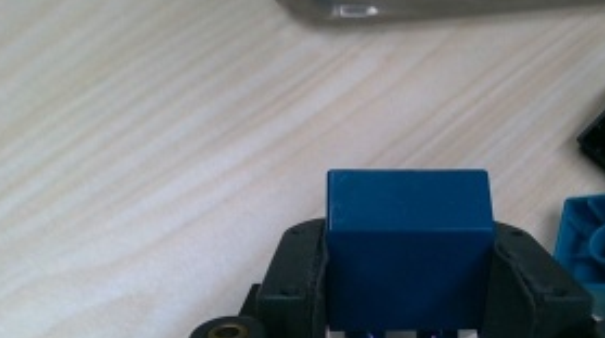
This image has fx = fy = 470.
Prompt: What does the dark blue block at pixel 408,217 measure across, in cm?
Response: Something like 3.2 cm.

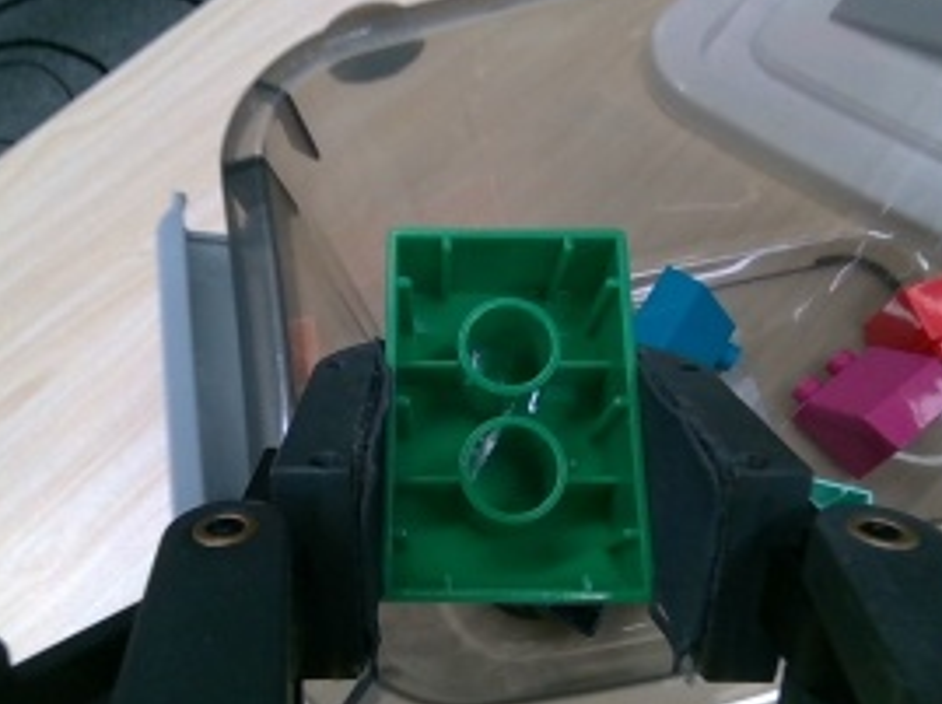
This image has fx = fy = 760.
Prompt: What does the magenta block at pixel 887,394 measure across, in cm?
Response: Something like 4.0 cm.

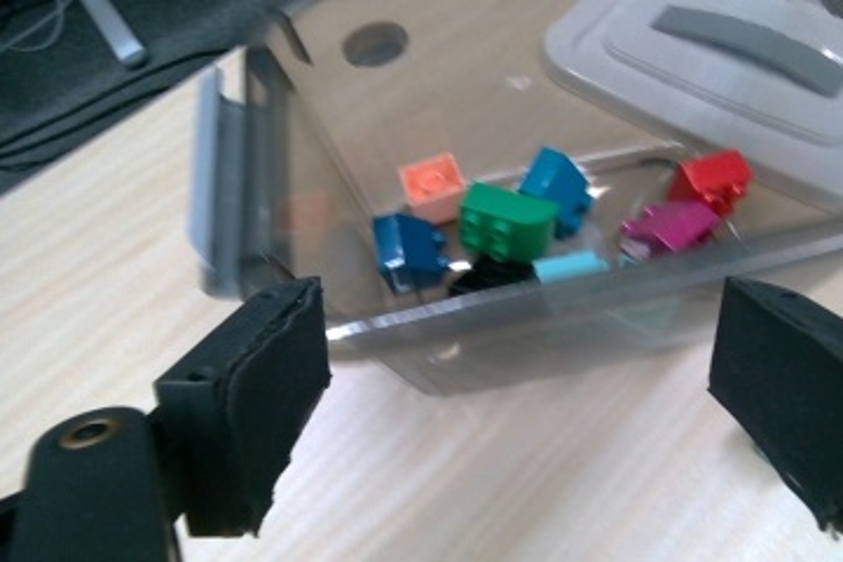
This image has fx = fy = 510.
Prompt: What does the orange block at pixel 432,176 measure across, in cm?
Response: Something like 3.1 cm.

